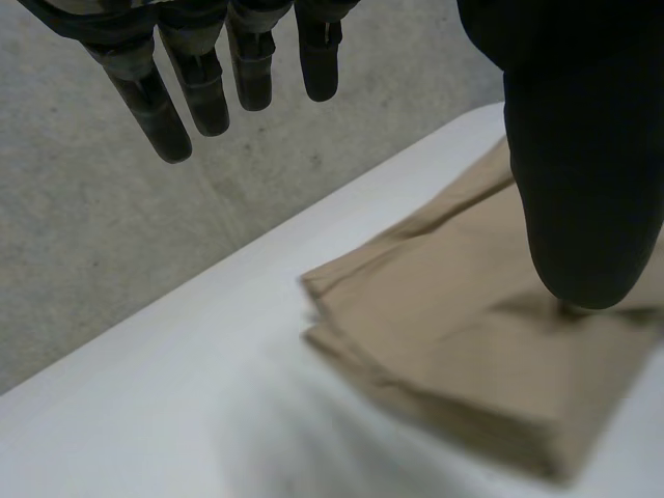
Question: Let me check the distance from pixel (62, 40) to pixel (368, 236). [cm]
Answer: 51.5

Question: Pixel (141, 405) is how far from pixel (188, 348)? [cm]
Answer: 9.2

Question: Next, the distance between pixel (217, 176) and pixel (23, 240). [cm]
Answer: 29.6

Question: how far away is pixel (188, 348) from the camera in this shot
[cm]
Answer: 49.3

Question: Report the depth value at pixel (23, 240). [cm]
Answer: 57.9

